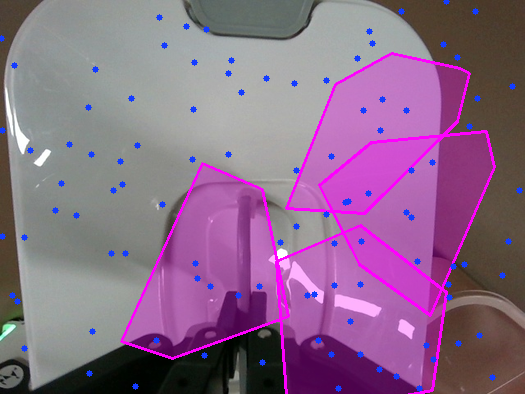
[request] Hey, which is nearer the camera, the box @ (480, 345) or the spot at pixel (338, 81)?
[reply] Of the spot at pixel (338, 81) and the box @ (480, 345), the one nearer the lens is the spot at pixel (338, 81).
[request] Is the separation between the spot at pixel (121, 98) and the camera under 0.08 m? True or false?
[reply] False.
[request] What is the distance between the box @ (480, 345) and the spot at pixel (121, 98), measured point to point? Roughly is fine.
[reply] The box @ (480, 345) and the spot at pixel (121, 98) sit about 0.43 m from each other.
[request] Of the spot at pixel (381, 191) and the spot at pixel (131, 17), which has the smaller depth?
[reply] Comparing the spot at pixel (381, 191) and the spot at pixel (131, 17), the smaller distance from the camera belongs to the spot at pixel (131, 17).
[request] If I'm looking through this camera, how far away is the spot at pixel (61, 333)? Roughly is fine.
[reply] The spot at pixel (61, 333) has a depth from the camera of 0.17 m.
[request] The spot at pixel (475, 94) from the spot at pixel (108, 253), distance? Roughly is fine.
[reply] Between the spot at pixel (475, 94) and the spot at pixel (108, 253), the distance is 0.45 m.
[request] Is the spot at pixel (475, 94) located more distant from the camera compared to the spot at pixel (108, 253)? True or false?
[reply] True.
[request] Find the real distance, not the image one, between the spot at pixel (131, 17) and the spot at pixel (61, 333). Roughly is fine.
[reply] In the real scene, the spot at pixel (131, 17) and the spot at pixel (61, 333) are separated by 0.17 m, point to point.
